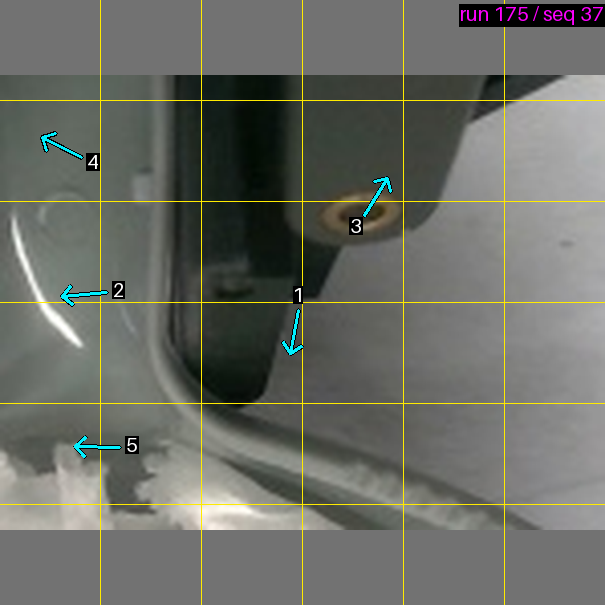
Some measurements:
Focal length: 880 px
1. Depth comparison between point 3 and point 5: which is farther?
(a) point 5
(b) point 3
a
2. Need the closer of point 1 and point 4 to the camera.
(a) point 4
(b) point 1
a
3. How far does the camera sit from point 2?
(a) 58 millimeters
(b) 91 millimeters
b
